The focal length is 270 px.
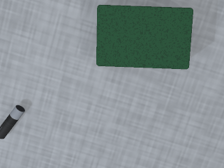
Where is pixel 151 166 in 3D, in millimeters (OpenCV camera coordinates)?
(56, 116, 391)

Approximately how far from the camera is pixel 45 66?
36.6 cm

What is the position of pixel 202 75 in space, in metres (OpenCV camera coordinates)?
(0.121, -0.011, 0.355)

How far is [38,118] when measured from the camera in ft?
1.261

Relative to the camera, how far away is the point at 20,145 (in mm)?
396

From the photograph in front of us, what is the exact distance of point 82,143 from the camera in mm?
389

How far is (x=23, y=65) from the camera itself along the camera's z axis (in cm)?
36.7

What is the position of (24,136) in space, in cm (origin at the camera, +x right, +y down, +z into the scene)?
(-12.3, 7.3, 39.2)

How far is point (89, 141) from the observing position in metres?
0.388

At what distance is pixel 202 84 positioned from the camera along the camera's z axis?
357mm

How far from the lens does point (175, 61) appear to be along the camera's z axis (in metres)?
0.315

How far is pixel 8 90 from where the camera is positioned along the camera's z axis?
37.7cm
